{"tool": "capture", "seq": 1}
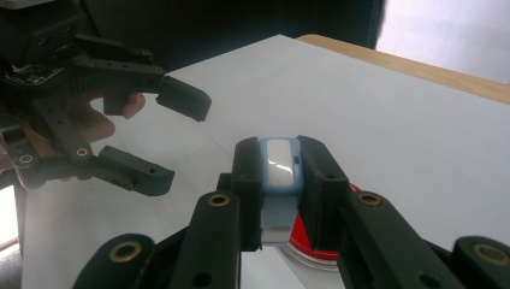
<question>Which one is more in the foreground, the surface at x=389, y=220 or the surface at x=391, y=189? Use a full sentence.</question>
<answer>Looking at the surface at x=389, y=220 and the surface at x=391, y=189, what sits nearer the lens is the surface at x=389, y=220.</answer>
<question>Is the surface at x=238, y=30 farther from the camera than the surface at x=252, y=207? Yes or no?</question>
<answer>Yes.</answer>
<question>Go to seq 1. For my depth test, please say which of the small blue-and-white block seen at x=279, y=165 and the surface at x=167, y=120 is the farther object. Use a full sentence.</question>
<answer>Checking the small blue-and-white block seen at x=279, y=165 against the surface at x=167, y=120, the farther from the camera turns out to be the surface at x=167, y=120.</answer>
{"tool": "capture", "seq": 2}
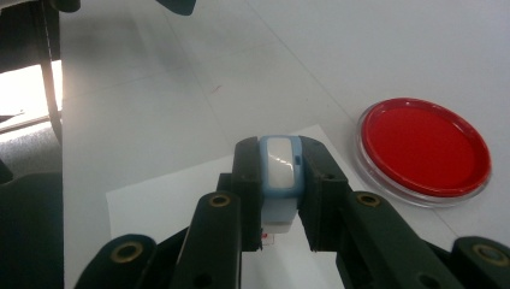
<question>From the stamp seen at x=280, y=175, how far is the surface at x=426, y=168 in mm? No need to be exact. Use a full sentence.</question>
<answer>The estimated distance from the surface at x=426, y=168 to the stamp seen at x=280, y=175 is 123 millimeters.</answer>
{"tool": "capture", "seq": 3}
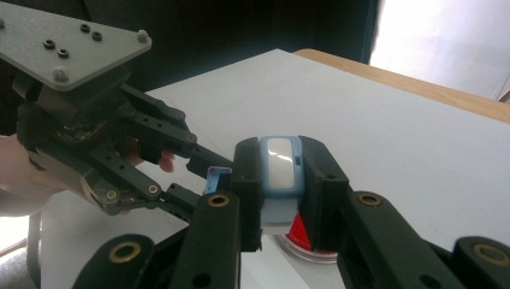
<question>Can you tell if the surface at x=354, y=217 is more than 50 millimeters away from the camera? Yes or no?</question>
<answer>Yes.</answer>
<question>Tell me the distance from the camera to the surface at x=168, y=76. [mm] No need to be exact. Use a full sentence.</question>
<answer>Along the camera's viewing axis, the surface at x=168, y=76 is 1139 millimeters out.</answer>
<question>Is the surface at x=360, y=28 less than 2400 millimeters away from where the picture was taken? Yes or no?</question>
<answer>Yes.</answer>
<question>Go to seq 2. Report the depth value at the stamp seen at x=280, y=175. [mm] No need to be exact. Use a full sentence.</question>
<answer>The distance from the camera to the stamp seen at x=280, y=175 is 79 millimeters.</answer>
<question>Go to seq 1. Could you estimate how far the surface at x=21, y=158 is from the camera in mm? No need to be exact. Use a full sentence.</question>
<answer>The surface at x=21, y=158 sits 124 millimeters from the camera.</answer>
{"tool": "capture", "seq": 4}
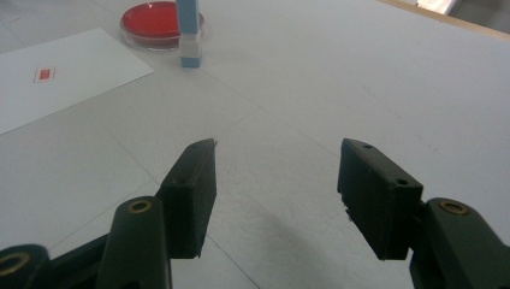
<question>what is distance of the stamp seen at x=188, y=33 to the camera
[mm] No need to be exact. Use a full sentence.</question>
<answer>Measured from the camera, the stamp seen at x=188, y=33 is 207 millimeters away.</answer>
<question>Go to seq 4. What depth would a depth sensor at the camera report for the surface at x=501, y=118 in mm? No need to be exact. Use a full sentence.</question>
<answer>Relative to the camera, the surface at x=501, y=118 sits at a depth of 211 millimeters.</answer>
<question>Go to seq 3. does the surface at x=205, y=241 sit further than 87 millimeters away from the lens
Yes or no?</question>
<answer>No.</answer>
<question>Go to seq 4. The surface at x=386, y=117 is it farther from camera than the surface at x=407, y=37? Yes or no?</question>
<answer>No.</answer>
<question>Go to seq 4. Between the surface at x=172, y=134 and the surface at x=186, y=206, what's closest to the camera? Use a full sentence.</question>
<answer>In the comparison between the surface at x=172, y=134 and the surface at x=186, y=206, the closer to the camera is the surface at x=186, y=206.</answer>
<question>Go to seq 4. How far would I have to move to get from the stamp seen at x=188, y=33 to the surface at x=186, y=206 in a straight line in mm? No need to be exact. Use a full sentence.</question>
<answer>The surface at x=186, y=206 lies at a distance from the stamp seen at x=188, y=33 of about 176 millimeters.</answer>
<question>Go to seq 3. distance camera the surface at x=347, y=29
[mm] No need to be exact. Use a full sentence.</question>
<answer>The photo places the surface at x=347, y=29 at a depth of 1222 millimeters.</answer>
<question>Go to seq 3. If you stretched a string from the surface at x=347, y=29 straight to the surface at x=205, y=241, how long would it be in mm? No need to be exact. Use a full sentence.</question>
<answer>The actual distance between the surface at x=347, y=29 and the surface at x=205, y=241 is close to 1369 millimeters.</answer>
